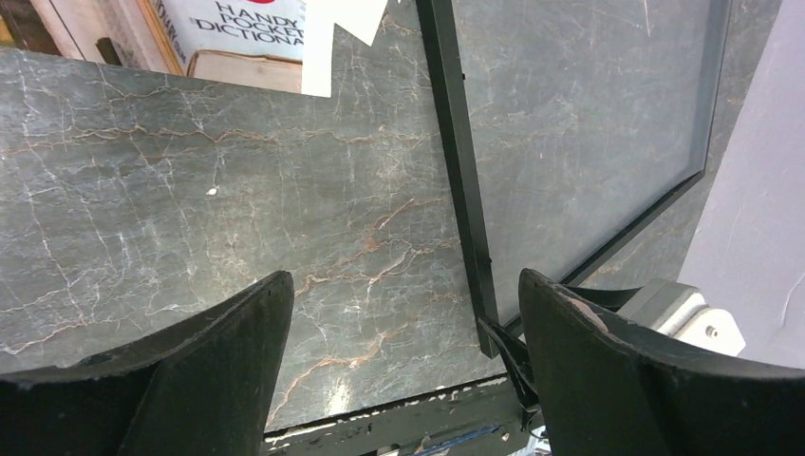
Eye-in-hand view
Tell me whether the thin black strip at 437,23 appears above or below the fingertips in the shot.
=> Above
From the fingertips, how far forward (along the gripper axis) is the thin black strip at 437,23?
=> Approximately 0.179 m
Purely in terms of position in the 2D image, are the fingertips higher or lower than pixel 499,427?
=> Higher
